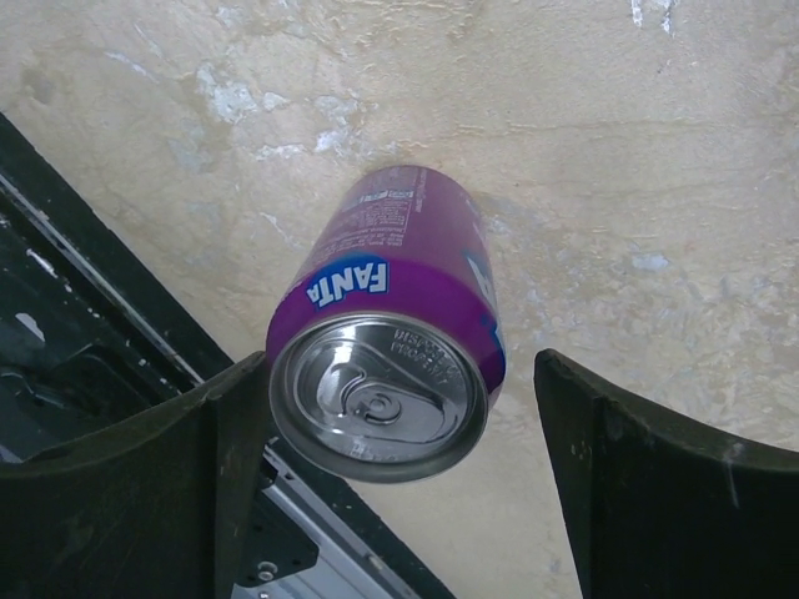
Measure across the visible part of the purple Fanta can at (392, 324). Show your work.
Actual span: about 5.8 cm
Endpoints: (267, 346), (496, 307)
Span in the image = sqrt((496 - 267)^2 + (346 - 307)^2) = 232 px
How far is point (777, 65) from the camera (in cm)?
17.8
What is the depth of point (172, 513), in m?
0.084
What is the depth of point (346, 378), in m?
0.115
